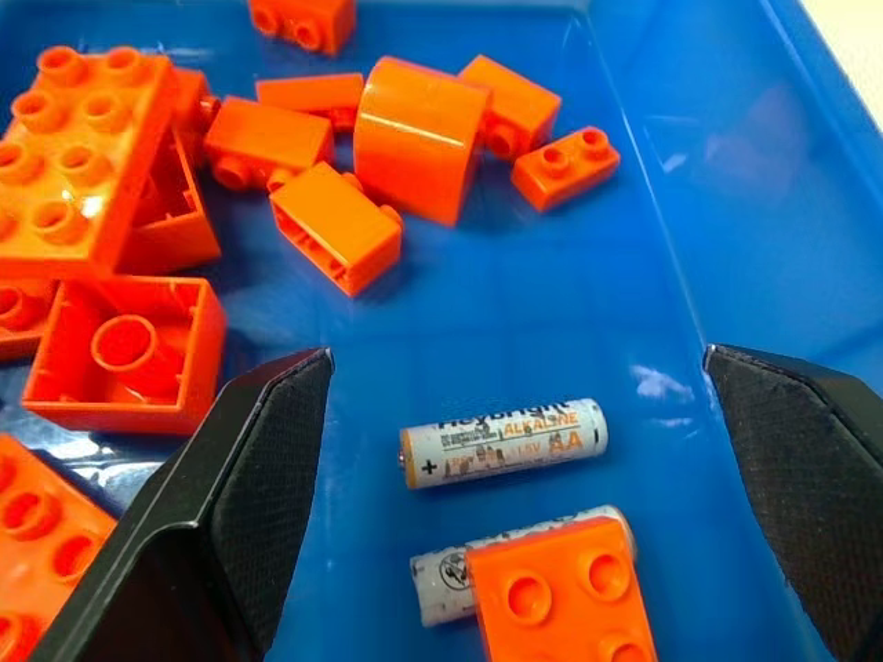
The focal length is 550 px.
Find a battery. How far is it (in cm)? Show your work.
Position in the image: (451, 451)
Opposite edges: (401, 460), (606, 425)
Size in the image = sqrt((606 - 401)^2 + (460 - 425)^2) = 208 px
Physical size: about 4.8 cm
Distance from the camera = focal length * physical size / size in the image = 550 * 4.8 / 208 = 12.7 cm
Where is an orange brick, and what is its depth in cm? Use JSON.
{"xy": [80, 141], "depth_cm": 12.1}
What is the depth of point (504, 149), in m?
0.168
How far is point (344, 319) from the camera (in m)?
0.140
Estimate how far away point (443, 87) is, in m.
0.142
